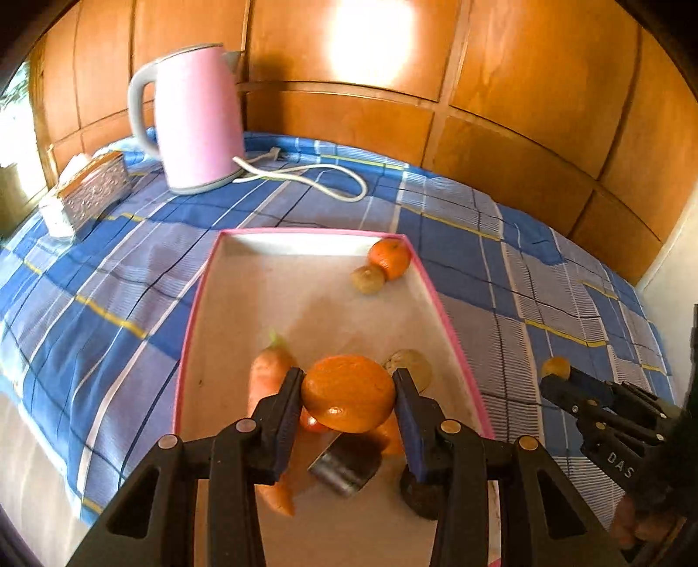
Q: i need the depth for the carrot at (x=266, y=374)
Use mm.
A: 146 mm.
Q: What's farther from the viewpoint: the pink-rimmed tray at (x=204, y=279) or the pink kettle at (x=192, y=118)?
A: The pink kettle.
Q: I need to know which of the small brown fruit at (x=368, y=279) and the surface at (x=217, y=138) is farther from the camera.
A: The surface at (x=217, y=138).
Q: Where along the depth axis is the surface at (x=179, y=111), counting from the camera, in mm?
A: 246 mm.
